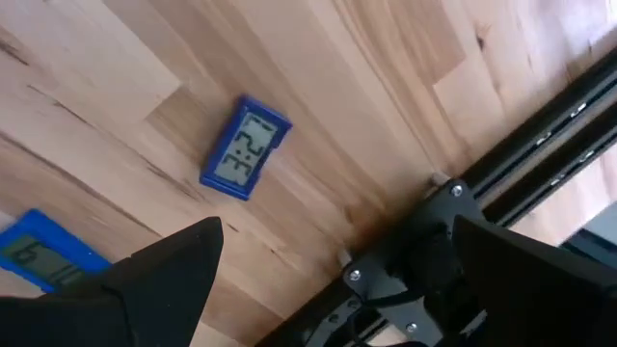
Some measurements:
* **the blue clock at (257, 126) max extent (m):** 0.066
* **gripper opening for the blue clock at (257, 126) (m):** 0.035
* **the blue clock at (257, 126) range from camera (m):** 0.210
